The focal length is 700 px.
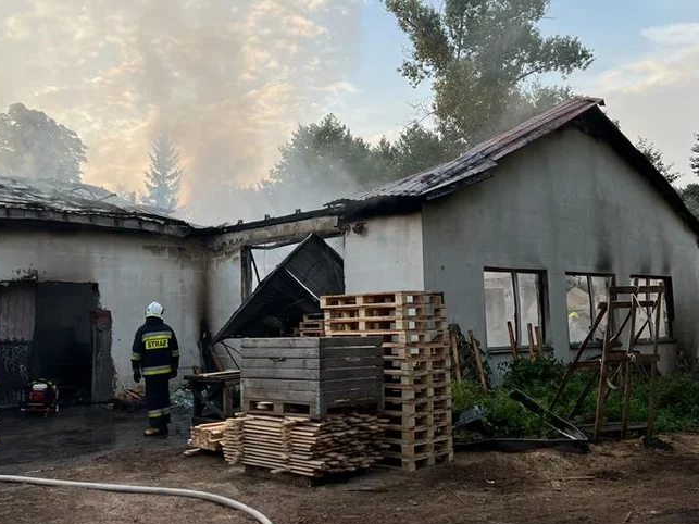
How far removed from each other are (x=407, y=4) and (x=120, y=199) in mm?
23373

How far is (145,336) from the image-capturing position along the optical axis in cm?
1002

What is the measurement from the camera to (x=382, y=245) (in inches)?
445

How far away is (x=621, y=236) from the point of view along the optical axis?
49.4 ft

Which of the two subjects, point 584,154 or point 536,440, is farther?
point 584,154

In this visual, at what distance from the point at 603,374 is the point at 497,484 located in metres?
2.36

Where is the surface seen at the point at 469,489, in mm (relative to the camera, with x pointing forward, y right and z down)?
(6925, 1153, 2203)

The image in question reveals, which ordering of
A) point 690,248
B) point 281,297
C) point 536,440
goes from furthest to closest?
point 690,248 > point 281,297 > point 536,440

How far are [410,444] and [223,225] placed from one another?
803cm

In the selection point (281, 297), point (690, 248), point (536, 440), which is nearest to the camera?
point (536, 440)

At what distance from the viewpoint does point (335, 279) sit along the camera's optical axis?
11851mm

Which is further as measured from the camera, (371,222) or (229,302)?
(229,302)

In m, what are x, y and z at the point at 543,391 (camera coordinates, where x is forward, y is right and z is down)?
(10.89, 2.94, 1.97)

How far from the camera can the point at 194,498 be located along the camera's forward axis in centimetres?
639

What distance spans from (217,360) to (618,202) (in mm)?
9065

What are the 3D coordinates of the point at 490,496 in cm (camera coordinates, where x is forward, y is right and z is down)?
(670, 132, 219)

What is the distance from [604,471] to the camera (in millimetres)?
7767

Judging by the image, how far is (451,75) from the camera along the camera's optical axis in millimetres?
33914

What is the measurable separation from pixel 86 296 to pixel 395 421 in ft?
31.3

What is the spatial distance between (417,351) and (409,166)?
2729 centimetres

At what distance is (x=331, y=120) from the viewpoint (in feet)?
135

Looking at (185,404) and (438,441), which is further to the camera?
(185,404)

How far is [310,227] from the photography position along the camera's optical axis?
41.8 feet
